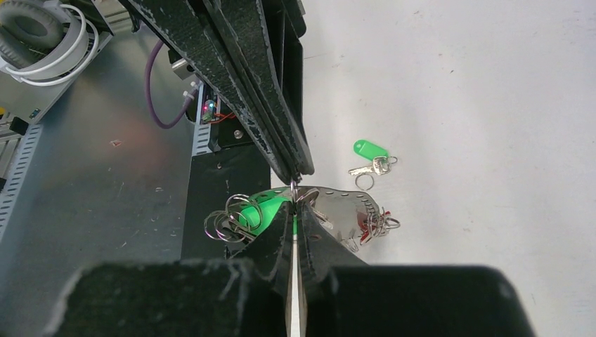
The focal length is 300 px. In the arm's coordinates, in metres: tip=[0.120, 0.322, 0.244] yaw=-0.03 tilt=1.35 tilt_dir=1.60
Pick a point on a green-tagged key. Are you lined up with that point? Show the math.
Green-tagged key: pixel (367, 150)
Spot straight below the gripper: (342, 273)
Gap right in the picture ≈ 0.042 m
Gap up in the picture ≈ 0.154 m
Picture right, in the arm's axes = (cos(yaw), sin(yaw)) = (cos(-0.03), sin(-0.03)) = (1.000, -0.030)
Picture up, in the arm's axes = (-sin(yaw), cos(yaw)) = (0.030, 1.000)
Move = gap right × picture right + gap up × picture up = 0.042 × (1.000, -0.030) + 0.154 × (0.030, 1.000) = (0.047, 0.153) m
Target = tip + move = (0.120, 0.322) + (0.047, 0.153) = (0.167, 0.475) m
Distance to move = √(0.047² + 0.153²) = 0.160 m
Lined up (within 0.02 m)? 0.160 ≥ 0.02, so no
